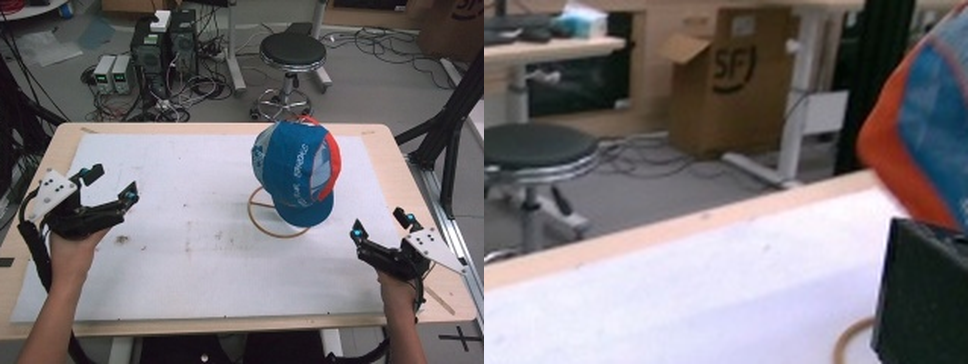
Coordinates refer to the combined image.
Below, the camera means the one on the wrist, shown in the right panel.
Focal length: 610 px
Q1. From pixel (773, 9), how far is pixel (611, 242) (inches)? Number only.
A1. 92.7

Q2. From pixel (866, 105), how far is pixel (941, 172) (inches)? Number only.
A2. 48.8

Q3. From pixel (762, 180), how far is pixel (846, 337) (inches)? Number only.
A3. 85.5

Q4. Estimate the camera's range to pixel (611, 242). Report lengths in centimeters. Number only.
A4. 57.8

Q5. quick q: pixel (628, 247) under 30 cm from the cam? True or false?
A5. False

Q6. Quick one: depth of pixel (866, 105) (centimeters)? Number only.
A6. 153.8

